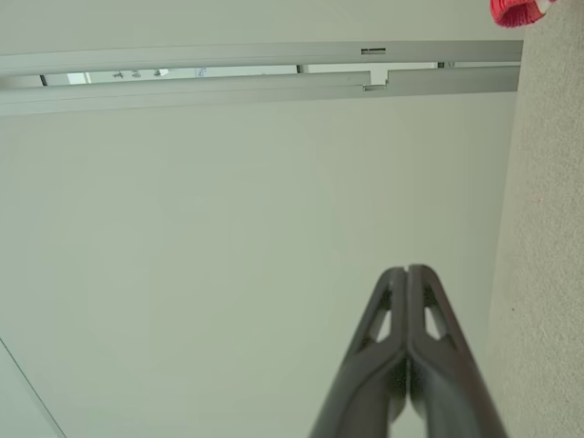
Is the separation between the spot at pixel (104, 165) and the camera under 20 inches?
No.
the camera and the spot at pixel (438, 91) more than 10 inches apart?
Yes.
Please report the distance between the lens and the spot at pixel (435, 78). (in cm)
67.8 centimeters.
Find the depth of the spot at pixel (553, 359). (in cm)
30.1 centimeters.
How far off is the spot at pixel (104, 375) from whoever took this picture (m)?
1.064 meters.
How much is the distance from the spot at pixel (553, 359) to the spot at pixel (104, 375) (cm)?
97.6 centimeters.
